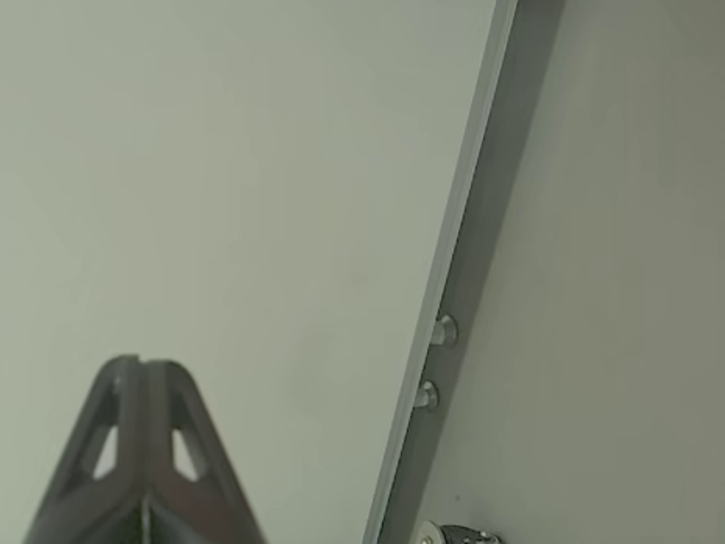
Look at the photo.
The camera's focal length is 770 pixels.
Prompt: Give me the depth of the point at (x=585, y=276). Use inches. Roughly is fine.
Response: 31

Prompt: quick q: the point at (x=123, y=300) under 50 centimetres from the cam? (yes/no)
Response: no

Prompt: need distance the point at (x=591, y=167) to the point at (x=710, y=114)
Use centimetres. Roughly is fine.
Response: 12

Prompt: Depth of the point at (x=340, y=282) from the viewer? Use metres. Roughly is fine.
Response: 0.82

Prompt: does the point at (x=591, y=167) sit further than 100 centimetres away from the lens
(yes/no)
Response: no

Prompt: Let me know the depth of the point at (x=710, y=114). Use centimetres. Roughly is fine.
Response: 66

